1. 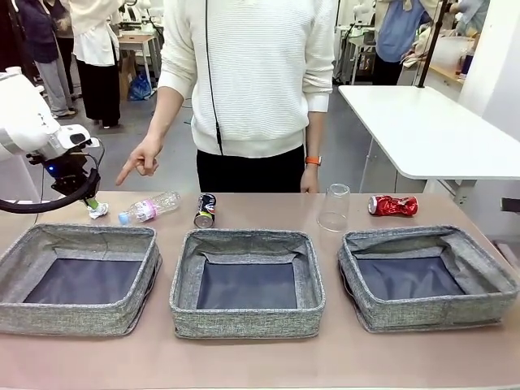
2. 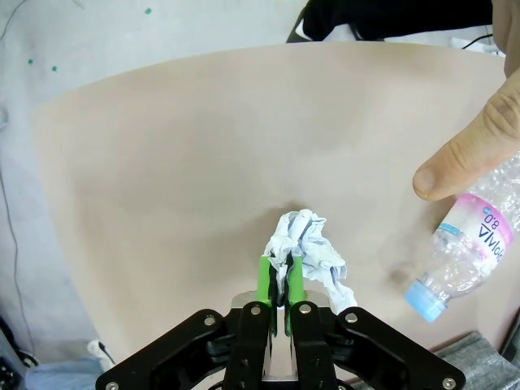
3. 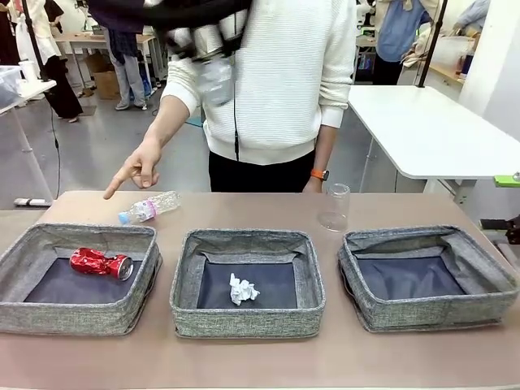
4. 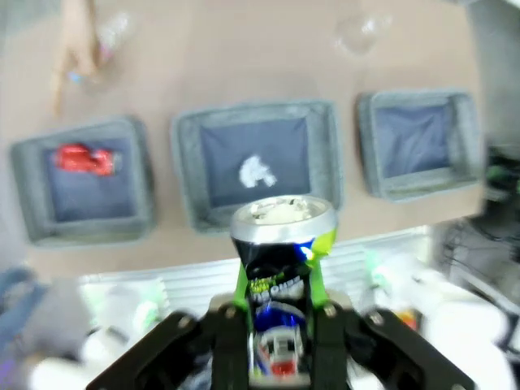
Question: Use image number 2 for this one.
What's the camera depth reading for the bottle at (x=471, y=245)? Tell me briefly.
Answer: 15.3 cm, roughly.

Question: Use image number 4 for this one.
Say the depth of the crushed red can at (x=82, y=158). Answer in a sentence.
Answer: The crushed red can at (x=82, y=158) sits about 47.3 cm away.

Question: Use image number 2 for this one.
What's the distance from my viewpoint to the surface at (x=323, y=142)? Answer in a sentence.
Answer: The camera is 16.7 cm from the surface at (x=323, y=142).

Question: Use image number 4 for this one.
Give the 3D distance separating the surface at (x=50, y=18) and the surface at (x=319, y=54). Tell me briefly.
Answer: Estimated: 59.1 cm.

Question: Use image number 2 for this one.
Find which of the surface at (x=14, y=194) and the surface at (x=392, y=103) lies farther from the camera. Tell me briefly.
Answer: The surface at (x=14, y=194), by depth.

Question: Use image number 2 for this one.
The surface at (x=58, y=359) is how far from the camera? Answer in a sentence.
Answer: That's 120.5 cm.

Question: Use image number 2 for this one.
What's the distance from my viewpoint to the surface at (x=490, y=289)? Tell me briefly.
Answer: Estimated at 22.7 cm.

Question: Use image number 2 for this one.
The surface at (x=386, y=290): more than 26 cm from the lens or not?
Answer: nope

